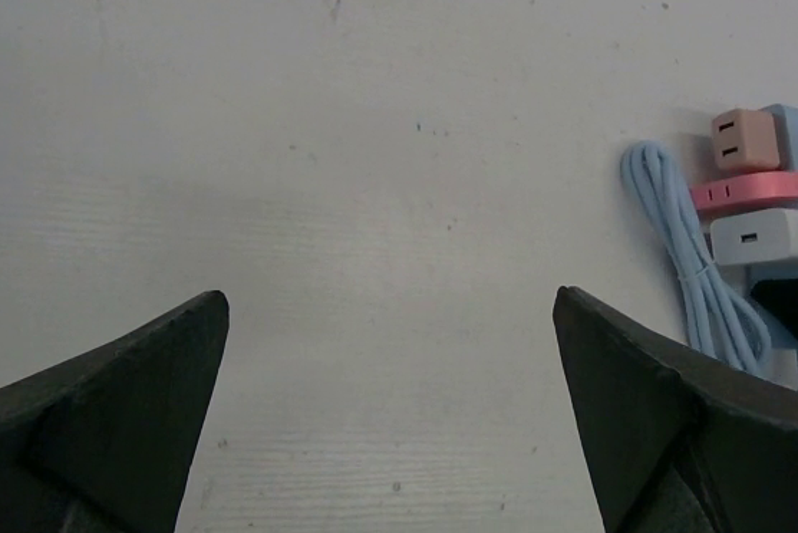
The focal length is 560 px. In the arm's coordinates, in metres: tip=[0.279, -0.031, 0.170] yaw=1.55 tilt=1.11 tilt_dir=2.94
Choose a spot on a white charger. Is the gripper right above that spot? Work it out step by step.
White charger: pixel (775, 234)
Going straight down, the gripper lands at: (297, 315)
Offset right in the picture ≈ 0.281 m
Offset up in the picture ≈ 0.050 m
Picture right, in the arm's axes = (cos(yaw), sin(yaw)) = (cos(1.55), sin(1.55)) = (0.021, 1.000)
Picture up, in the arm's axes = (-sin(yaw), cos(yaw)) = (-1.000, 0.021)
Move = offset right × picture right + offset up × picture up = 0.281 × (0.021, 1.000) + 0.050 × (-1.000, 0.021) = (-0.044, 0.282) m
Goal = tip + move = (0.279, -0.031) + (-0.044, 0.282) = (0.235, 0.251) m
Length of the move = √((-0.044)² + 0.282²) = 0.285 m
Lined up (within 0.02 m)? 0.285 ≥ 0.02, so no
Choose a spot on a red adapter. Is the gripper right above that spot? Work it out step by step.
Red adapter: pixel (765, 190)
Going straight down, the gripper lands at: (297, 315)
Offset right in the picture ≈ 0.282 m
Offset up in the picture ≈ 0.080 m
Picture right, in the arm's axes = (cos(yaw), sin(yaw)) = (cos(1.55), sin(1.55)) = (0.021, 1.000)
Picture up, in the arm's axes = (-sin(yaw), cos(yaw)) = (-1.000, 0.021)
Move = offset right × picture right + offset up × picture up = 0.282 × (0.021, 1.000) + 0.080 × (-1.000, 0.021) = (-0.074, 0.284) m
Goal = tip + move = (0.279, -0.031) + (-0.074, 0.284) = (0.205, 0.253) m
Length of the move = √((-0.074)² + 0.284²) = 0.293 m
Lined up (within 0.02 m)? 0.293 ≥ 0.02, so no
